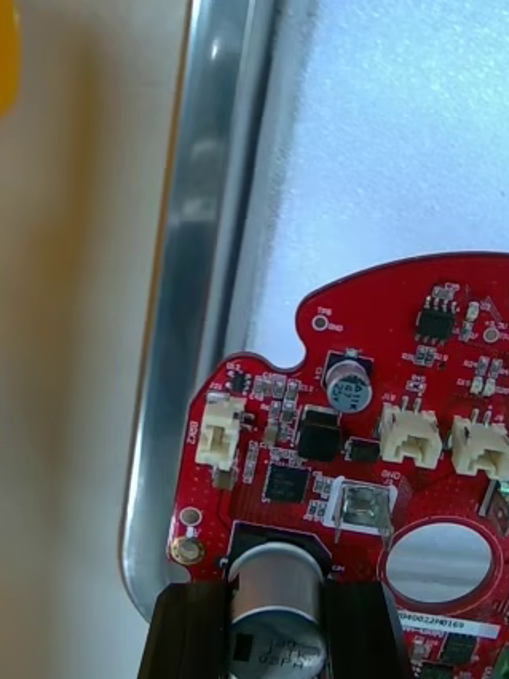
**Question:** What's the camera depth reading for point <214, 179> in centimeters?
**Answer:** 13.2

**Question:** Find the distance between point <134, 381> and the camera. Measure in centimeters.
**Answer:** 17.8

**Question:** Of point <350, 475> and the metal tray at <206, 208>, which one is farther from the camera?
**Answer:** metal tray at <206, 208>

